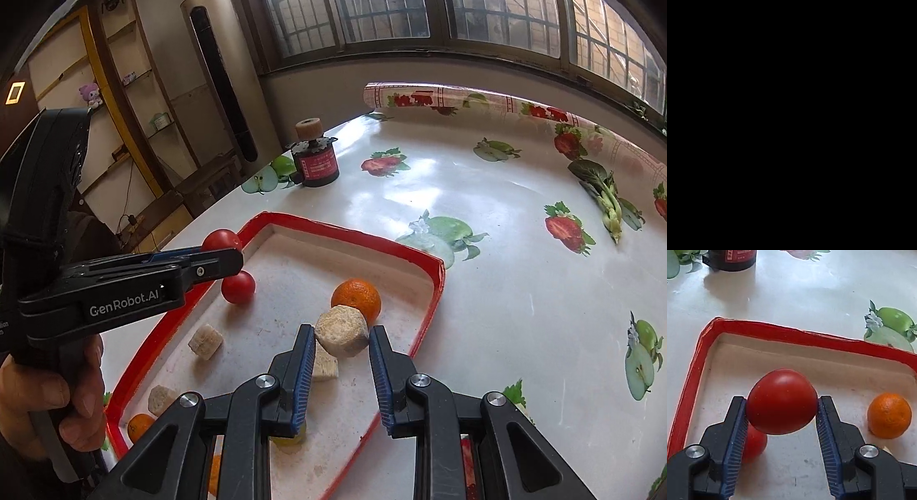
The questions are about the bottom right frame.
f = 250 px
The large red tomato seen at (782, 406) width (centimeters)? 3.4 centimeters.
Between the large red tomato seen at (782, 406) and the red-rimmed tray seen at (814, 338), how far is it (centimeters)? 10.1 centimeters.
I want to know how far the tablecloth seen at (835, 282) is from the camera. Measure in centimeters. 29.1 centimeters.
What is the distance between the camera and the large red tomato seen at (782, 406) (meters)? 0.109 meters.
